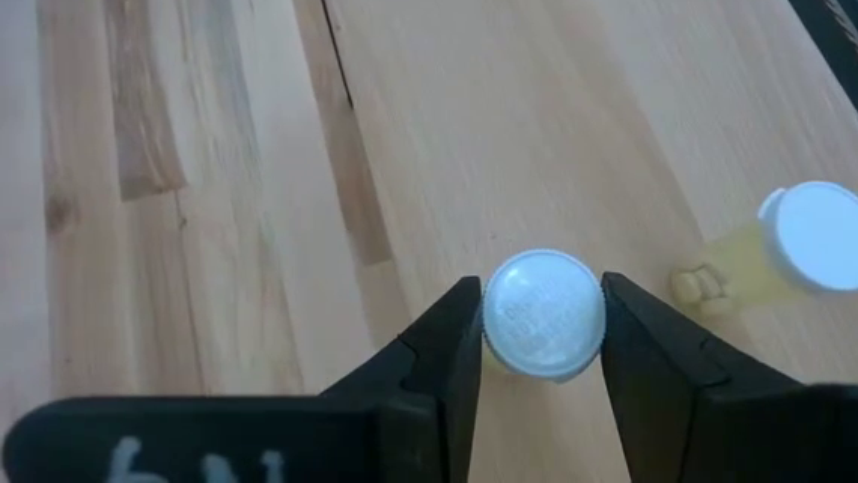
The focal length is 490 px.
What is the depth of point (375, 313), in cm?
29.9
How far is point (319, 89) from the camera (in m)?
0.347
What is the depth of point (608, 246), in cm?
17.0
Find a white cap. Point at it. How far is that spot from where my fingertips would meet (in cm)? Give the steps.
Where the fingertips would meet: pixel (534, 297), depth ≈ 10.9 cm
White cap: pixel (544, 303), depth ≈ 9.9 cm
Forward = object depth − fingertip depth = 9.9 − 10.9 = -1.0 cm
Right of the fingertips ≈ 0.1 cm
Down from the fingertips ≈ 0.0 cm
Total distance = √(forward² + right² + down²) = √((-1.0)² + 0.1² + 0.0²) = 1.0 cm
